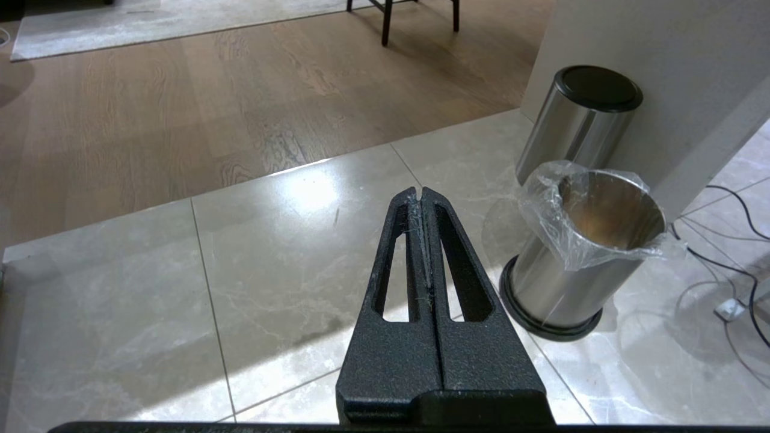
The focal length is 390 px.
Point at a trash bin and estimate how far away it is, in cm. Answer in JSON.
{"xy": [592, 214], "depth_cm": 79.7}
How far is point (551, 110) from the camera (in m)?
0.97
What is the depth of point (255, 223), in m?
1.02
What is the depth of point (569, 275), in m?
0.71
